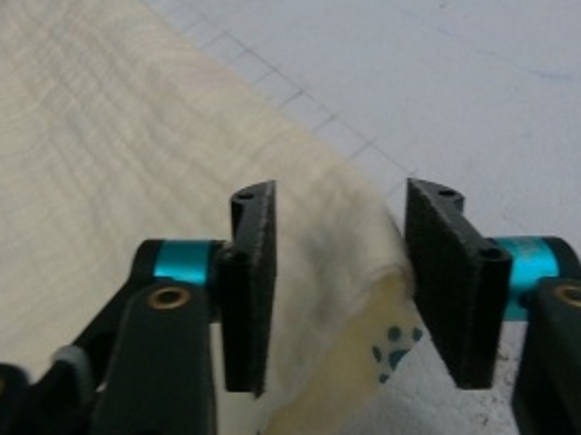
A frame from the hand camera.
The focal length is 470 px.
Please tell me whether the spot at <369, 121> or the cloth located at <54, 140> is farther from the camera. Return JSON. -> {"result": "cloth located at <54, 140>"}
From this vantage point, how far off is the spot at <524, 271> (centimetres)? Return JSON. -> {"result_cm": 7.5}
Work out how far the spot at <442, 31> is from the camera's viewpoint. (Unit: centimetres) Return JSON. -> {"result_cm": 18.1}
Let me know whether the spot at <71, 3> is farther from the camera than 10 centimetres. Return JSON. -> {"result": true}
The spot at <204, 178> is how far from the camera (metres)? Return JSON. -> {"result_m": 0.158}
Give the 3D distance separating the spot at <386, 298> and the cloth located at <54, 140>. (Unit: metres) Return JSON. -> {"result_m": 0.163}
